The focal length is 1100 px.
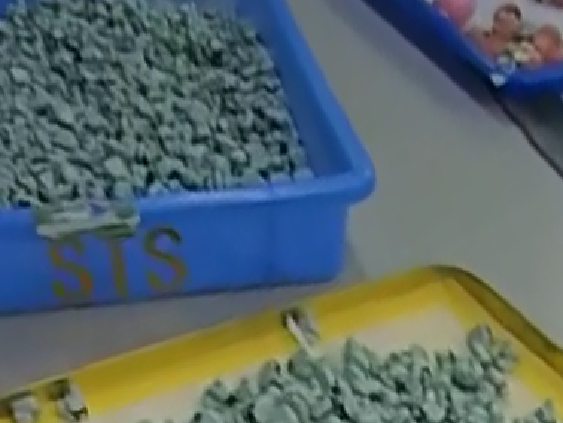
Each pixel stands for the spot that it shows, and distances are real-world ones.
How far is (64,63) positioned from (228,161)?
0.685 ft

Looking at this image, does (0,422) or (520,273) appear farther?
(520,273)

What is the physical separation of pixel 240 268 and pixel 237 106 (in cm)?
14.4

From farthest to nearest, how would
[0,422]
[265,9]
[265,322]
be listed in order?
[265,9] > [265,322] > [0,422]

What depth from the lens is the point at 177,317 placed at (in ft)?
1.772

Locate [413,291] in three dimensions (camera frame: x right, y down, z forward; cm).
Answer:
(6.2, 3.7, 51.6)

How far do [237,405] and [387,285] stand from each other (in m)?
0.107

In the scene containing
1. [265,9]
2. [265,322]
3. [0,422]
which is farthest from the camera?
[265,9]

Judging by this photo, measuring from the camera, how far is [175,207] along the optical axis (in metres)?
0.486

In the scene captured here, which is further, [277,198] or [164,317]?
[164,317]

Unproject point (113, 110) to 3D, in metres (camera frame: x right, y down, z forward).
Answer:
(-0.099, -0.059, 0.653)

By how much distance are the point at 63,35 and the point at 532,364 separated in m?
0.426

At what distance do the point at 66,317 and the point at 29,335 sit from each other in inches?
0.79

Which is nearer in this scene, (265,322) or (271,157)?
(265,322)

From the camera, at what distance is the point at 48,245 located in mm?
498

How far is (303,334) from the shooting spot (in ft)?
1.623

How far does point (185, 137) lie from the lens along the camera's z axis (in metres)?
0.624

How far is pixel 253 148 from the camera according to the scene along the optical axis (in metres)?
0.604

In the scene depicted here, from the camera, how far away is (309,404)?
43.6 cm

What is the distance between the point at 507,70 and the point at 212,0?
21.2 cm

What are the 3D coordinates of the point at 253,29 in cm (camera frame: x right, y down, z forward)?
(-1.8, -11.8, 72.3)

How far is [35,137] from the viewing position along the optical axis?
0.644m

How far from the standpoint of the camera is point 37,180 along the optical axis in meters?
0.585
